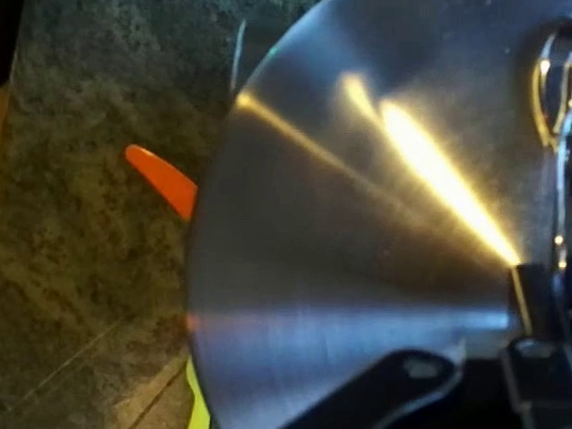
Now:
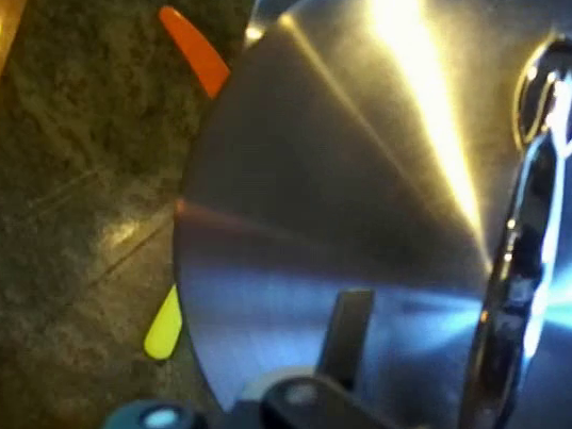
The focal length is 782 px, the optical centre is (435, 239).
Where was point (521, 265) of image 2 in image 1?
moved
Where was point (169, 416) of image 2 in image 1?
on the gripper
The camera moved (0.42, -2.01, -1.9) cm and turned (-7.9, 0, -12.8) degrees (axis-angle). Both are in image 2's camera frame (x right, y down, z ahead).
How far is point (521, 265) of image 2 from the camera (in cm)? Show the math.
Match in image 1: it moved, so can't triangulate
Estimated depth ~ 18.2 cm
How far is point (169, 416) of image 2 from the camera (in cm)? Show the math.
Match in image 1: it moves with the camera, so can't triangulate
Estimated depth ~ 10.7 cm
